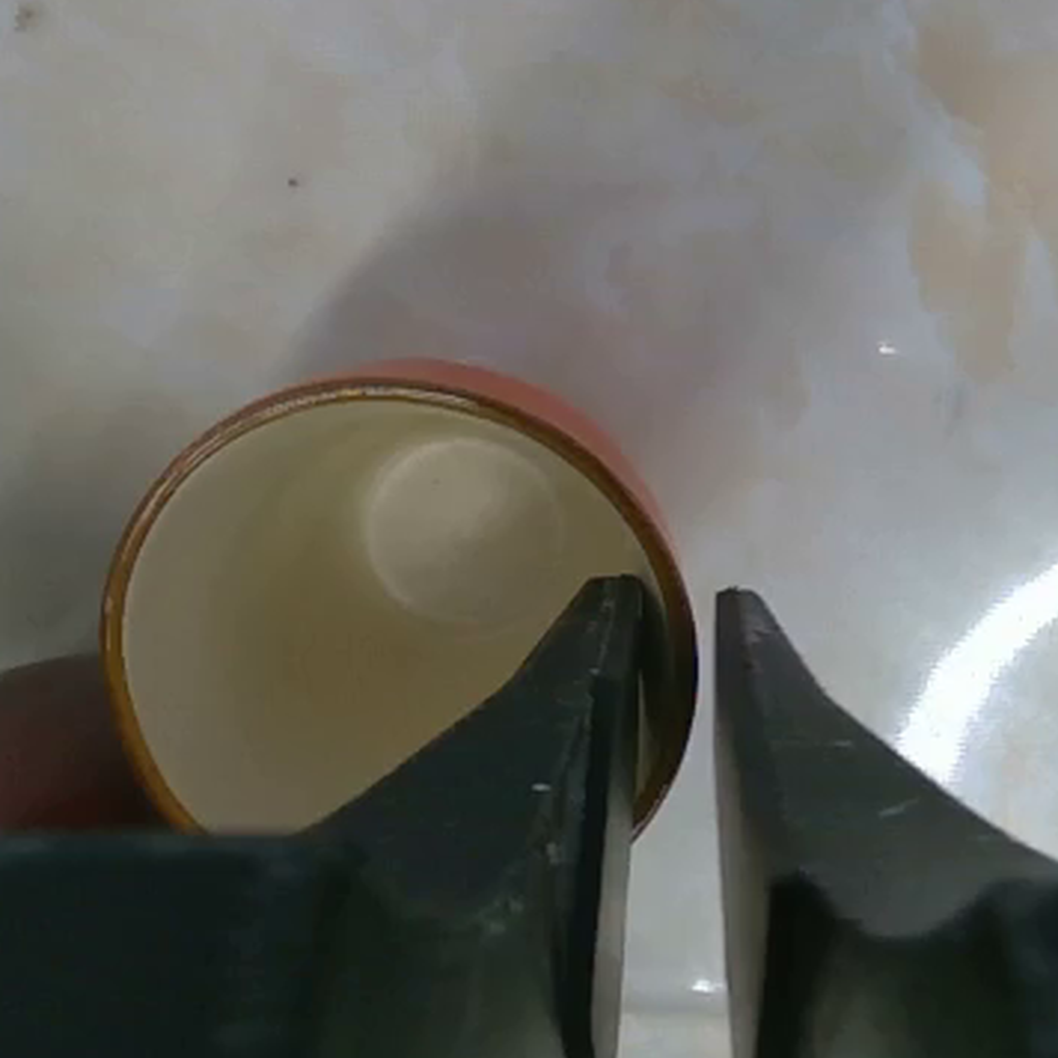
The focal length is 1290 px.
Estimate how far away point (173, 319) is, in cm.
18.6
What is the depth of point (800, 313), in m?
0.18
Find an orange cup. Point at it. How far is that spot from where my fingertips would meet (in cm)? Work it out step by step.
Where the fingertips would meet: pixel (665, 622), depth ≈ 14.9 cm
Orange cup: pixel (370, 536), depth ≈ 18.7 cm
Ahead = object depth - fingertip depth = 18.7 - 14.9 = 3.8 cm
Right of the fingertips ≈ -4.3 cm
Down from the fingertips ≈ -0.7 cm
Distance = sqrt(ahead^2 + right^2 + down^2) = sqrt(3.8^2 + (-4.3)^2 + (-0.7)^2) = 5.8 cm
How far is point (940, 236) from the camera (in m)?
0.18
